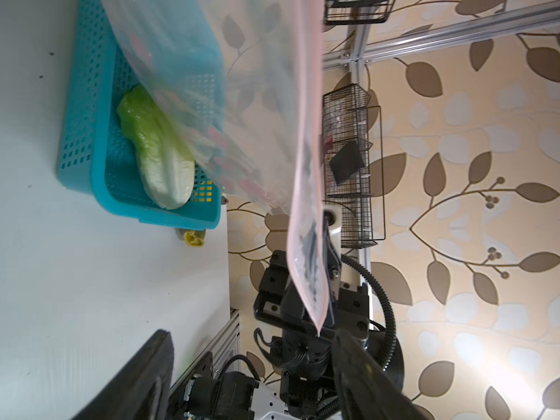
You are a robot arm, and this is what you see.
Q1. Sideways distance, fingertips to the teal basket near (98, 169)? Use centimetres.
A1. left: 14.4

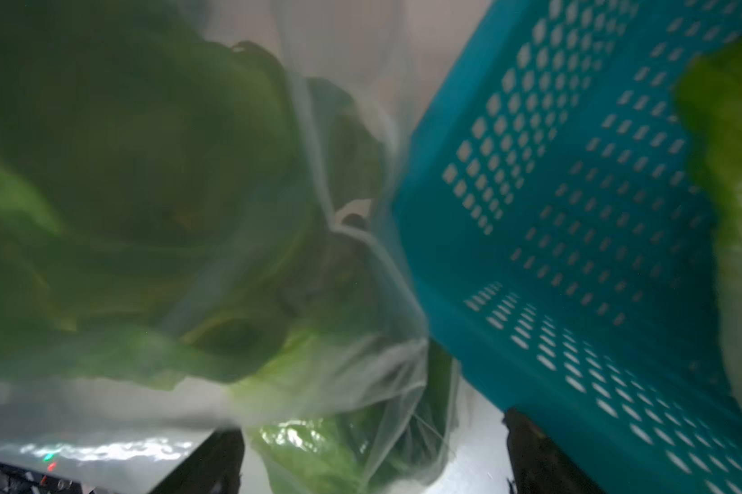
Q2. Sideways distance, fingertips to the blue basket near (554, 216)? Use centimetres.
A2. right: 11.3

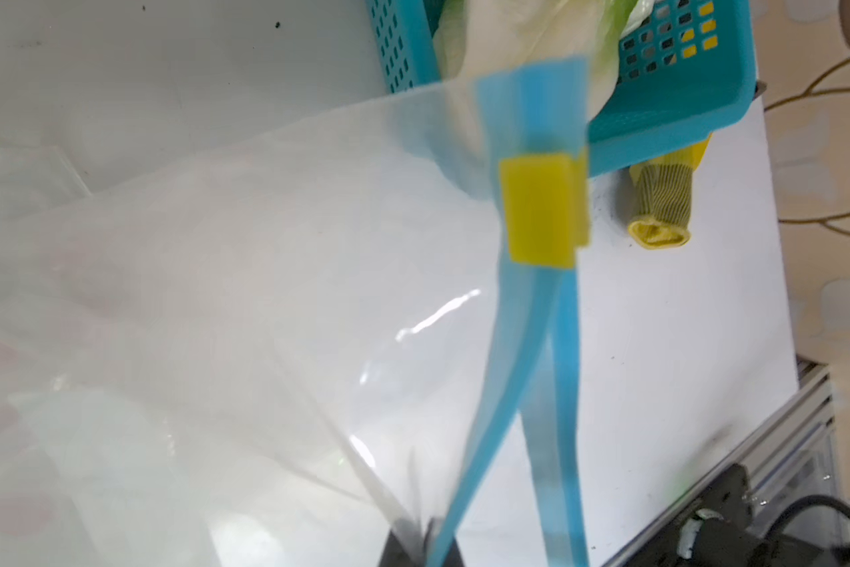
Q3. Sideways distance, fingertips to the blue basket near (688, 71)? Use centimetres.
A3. right: 19.1

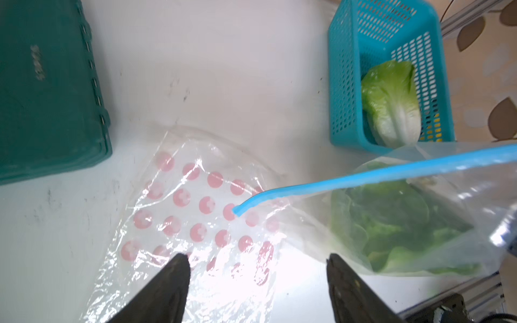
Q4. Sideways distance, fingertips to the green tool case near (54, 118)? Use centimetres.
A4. left: 22.7

